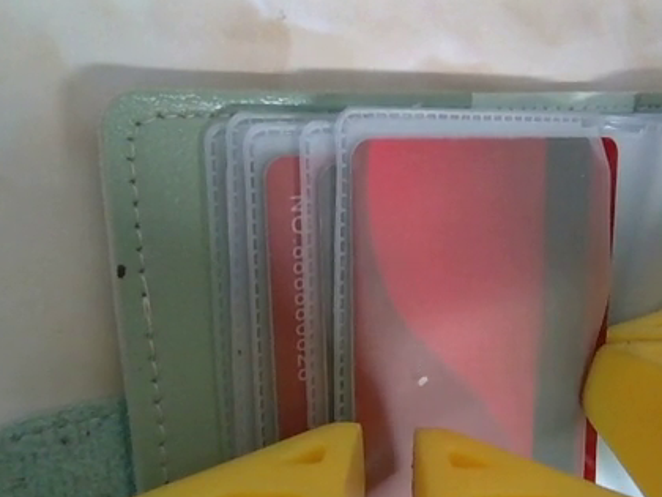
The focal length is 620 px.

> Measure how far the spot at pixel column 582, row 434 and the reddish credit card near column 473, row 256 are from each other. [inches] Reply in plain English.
Estimated: 1.9 inches.
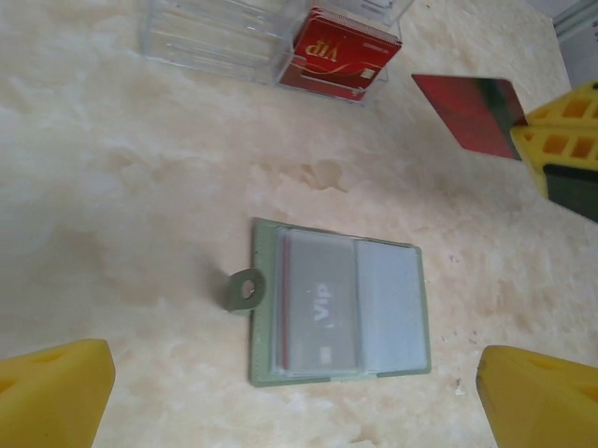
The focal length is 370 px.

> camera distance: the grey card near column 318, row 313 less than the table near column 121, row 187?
No
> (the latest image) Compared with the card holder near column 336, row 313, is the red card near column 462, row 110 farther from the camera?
No
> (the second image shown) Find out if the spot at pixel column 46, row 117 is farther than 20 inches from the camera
No
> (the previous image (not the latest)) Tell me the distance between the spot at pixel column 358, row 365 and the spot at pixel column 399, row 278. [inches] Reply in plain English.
It comes to 0.6 inches.
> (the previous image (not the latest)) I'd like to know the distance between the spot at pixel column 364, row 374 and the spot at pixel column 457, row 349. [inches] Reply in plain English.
About 0.7 inches apart.
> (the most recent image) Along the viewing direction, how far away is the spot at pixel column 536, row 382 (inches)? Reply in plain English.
About 2.9 inches.
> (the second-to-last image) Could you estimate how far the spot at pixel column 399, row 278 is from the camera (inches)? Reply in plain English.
It's roughly 3.6 inches from the lens.
